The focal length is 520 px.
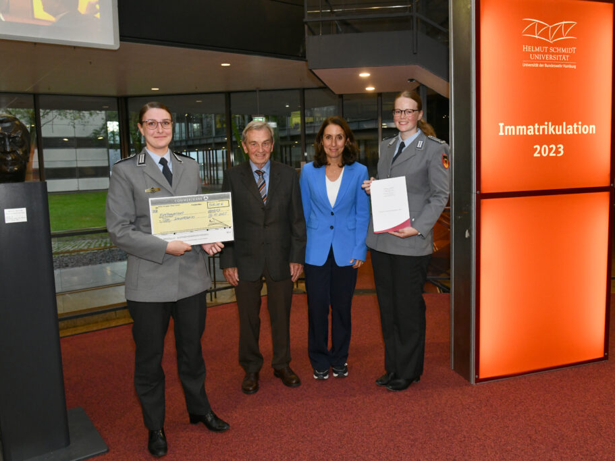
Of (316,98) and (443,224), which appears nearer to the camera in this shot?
(443,224)

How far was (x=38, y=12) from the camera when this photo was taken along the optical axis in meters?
4.16

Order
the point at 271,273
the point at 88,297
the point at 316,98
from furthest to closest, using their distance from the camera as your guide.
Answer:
the point at 316,98 > the point at 88,297 > the point at 271,273

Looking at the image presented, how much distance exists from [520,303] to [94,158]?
1044cm

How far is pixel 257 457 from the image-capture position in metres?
2.51

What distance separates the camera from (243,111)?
1164cm

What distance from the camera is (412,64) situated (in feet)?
22.1

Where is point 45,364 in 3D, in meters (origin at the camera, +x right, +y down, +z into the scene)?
(-1.29, 0.66, 2.52)

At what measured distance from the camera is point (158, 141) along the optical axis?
2.46m

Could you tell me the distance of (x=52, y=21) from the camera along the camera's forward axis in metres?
4.20

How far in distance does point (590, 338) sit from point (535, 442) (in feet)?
4.27

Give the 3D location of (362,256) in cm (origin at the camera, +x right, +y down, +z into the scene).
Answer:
(34, 16, 324)

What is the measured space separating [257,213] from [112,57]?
556cm

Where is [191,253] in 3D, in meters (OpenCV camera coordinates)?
(-0.59, 0.12, 2.62)

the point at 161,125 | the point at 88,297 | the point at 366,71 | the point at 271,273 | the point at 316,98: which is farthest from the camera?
the point at 316,98

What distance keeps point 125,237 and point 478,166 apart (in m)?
2.05

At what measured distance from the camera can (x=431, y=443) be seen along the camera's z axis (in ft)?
8.58

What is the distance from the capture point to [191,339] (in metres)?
2.66

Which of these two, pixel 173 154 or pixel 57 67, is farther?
pixel 57 67

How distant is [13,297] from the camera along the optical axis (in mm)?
2420

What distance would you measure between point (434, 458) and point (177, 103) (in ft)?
34.7

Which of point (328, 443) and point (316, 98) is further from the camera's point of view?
point (316, 98)

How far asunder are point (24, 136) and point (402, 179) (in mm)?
1970
